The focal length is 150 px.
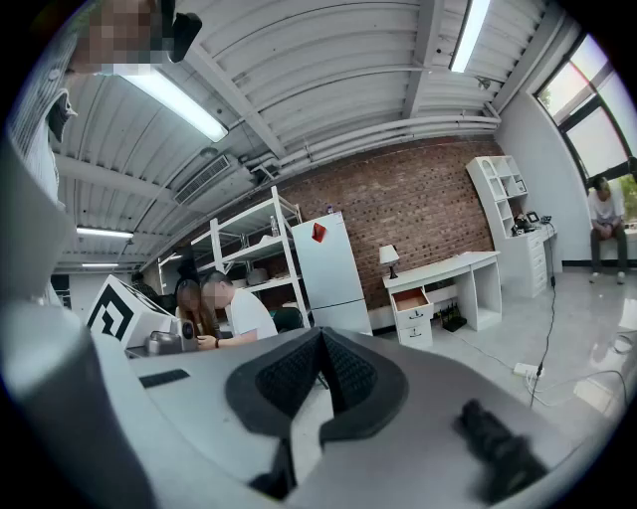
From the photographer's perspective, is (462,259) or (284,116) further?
(284,116)

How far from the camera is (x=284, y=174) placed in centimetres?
205.5

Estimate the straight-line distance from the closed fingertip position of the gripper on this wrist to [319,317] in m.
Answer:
1.441

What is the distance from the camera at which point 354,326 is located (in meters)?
1.346

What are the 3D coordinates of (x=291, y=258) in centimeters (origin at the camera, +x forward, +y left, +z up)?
(146.2, 30.5, -6.5)

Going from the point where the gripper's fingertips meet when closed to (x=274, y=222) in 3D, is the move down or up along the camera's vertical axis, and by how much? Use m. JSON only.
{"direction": "up", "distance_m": 0.373}

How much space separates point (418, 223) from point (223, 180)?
2.825m

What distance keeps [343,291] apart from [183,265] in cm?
194.0

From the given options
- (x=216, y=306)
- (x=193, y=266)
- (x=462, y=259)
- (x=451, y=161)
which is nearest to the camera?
(x=216, y=306)

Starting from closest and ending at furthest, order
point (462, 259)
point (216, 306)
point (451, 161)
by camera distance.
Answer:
point (216, 306), point (462, 259), point (451, 161)

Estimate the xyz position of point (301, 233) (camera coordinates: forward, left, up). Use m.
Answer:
(1.490, 0.211, 0.194)

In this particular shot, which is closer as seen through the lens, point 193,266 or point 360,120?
point 193,266

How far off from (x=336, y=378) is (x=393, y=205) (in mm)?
2181

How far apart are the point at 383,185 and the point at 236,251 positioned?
256.0cm

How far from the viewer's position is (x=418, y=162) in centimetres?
181.7

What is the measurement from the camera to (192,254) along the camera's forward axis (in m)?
1.509

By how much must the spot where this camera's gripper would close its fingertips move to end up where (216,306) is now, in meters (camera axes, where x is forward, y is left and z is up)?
(0.813, 0.753, -0.338)

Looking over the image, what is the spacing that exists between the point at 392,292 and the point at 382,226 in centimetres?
95.1

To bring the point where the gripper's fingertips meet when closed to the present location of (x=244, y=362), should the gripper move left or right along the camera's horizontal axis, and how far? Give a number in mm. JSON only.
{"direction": "left", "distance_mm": 30}

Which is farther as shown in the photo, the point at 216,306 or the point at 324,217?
the point at 324,217

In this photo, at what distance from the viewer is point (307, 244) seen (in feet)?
4.831

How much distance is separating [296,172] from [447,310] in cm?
298.4

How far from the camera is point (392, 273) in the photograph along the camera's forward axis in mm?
1587

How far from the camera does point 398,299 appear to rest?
54.80 inches

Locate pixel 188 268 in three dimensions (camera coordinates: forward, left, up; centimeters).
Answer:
(149.6, 164.7, -20.4)

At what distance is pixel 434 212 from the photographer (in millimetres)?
1761

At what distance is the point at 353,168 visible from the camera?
2.031 metres
